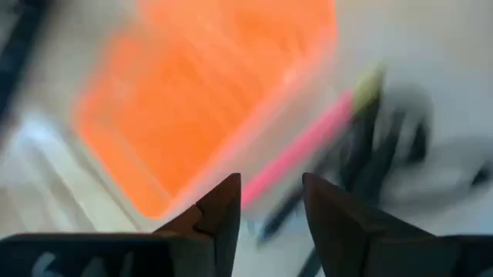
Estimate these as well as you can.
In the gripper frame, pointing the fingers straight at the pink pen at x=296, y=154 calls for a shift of 0.027 m to the right and 0.023 m down.
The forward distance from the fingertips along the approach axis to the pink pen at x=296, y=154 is 0.082 m.
